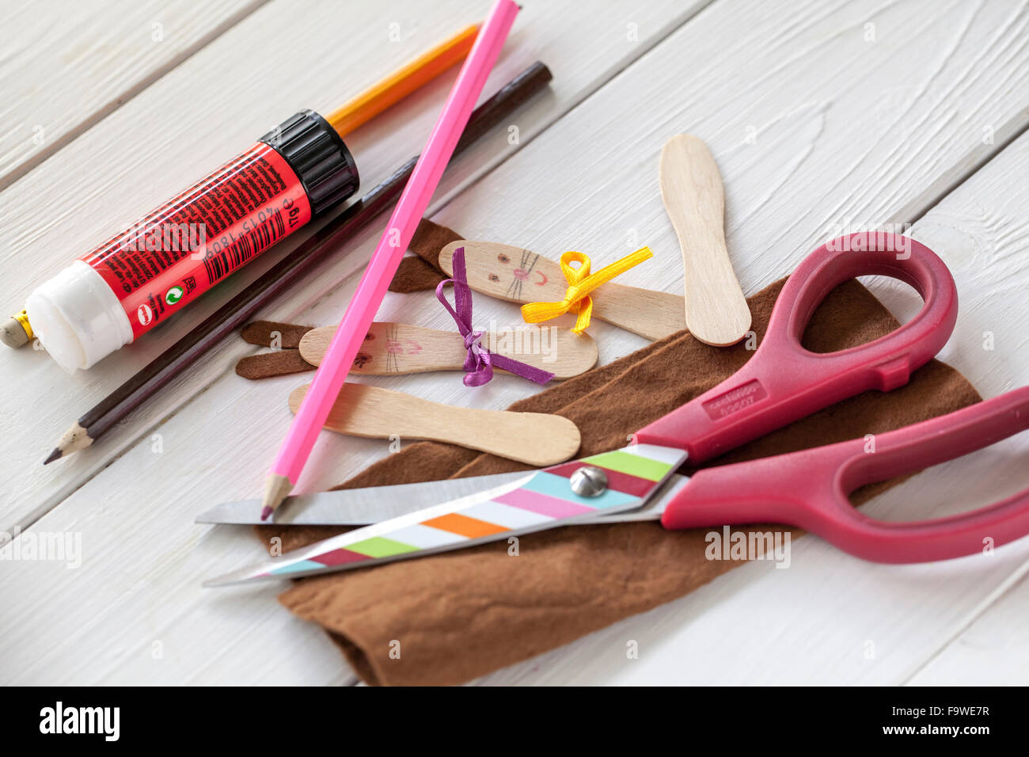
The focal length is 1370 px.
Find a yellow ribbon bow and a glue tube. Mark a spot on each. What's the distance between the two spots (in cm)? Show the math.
Yellow ribbon bow: pixel (580, 287), depth ≈ 35.4 cm
Glue tube: pixel (188, 243), depth ≈ 35.1 cm
Gap across the image ≈ 10.1 cm
Depth gap = 35.4 − 35.1 = 0.3 cm
Distance = √(gap across the image² + depth gap²) = √(10.1² + 0.3²) = 10.1 cm
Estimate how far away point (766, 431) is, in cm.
33.1
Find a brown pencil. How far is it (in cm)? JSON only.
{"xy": [282, 276], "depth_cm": 36.4}
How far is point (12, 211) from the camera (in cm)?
37.8
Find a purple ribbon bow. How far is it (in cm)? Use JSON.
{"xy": [472, 338], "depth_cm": 35.1}
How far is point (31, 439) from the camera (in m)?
0.348
